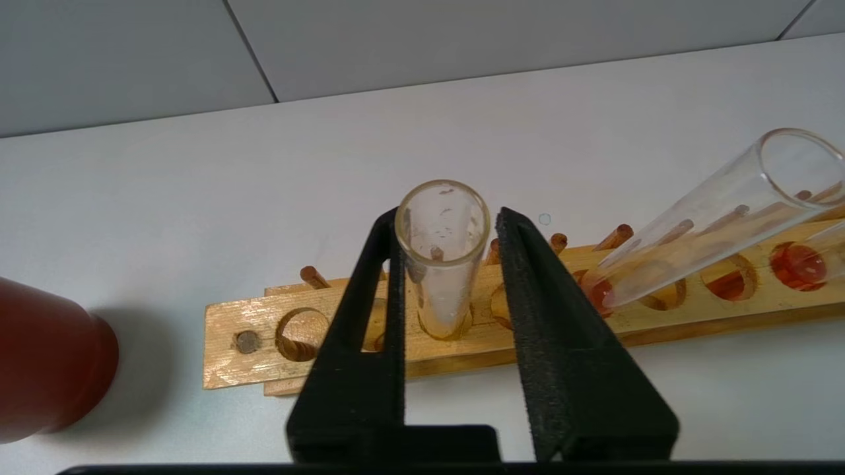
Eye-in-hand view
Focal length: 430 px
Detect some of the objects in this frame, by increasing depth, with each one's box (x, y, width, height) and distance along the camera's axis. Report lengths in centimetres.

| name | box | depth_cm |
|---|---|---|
| wooden test tube rack | [203, 211, 642, 185] | 17.7 |
| red cup | [0, 278, 118, 165] | 21.6 |

